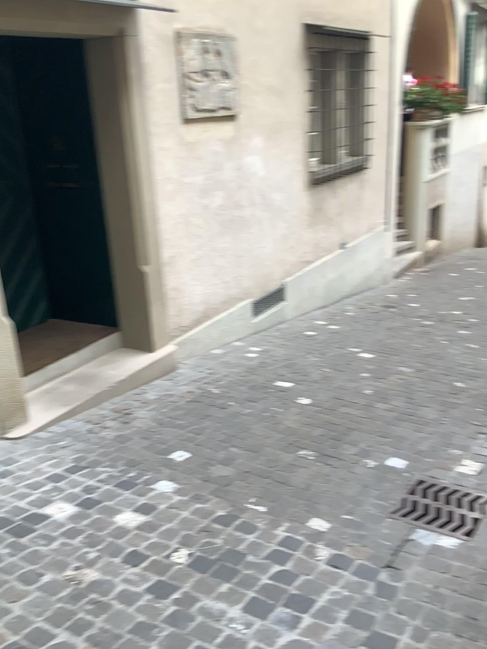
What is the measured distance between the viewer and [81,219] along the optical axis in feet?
15.6

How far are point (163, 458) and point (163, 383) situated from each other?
120 cm

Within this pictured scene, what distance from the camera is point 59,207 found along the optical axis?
481cm

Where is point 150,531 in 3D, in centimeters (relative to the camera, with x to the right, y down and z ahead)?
(-40, 88, 283)

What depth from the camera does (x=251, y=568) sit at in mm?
2590

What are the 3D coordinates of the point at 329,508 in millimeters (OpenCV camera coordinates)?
(402, 860, 3094)

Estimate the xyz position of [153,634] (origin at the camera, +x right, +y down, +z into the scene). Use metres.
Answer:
(-0.30, 1.03, 2.19)

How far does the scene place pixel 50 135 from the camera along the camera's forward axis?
15.3 ft

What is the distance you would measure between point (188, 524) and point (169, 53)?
11.6 feet

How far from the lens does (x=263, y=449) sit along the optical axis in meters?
3.71

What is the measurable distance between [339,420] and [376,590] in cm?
173

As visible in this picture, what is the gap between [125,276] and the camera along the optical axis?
4.80m

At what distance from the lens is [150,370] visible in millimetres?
4927

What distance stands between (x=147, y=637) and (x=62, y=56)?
3.65 metres

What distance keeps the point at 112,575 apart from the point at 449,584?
128 cm

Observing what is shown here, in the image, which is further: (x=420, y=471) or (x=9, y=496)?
(x=420, y=471)

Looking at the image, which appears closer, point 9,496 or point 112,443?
point 9,496

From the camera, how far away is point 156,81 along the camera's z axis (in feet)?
15.7

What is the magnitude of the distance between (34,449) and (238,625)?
1781 millimetres

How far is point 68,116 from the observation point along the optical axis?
4.51m
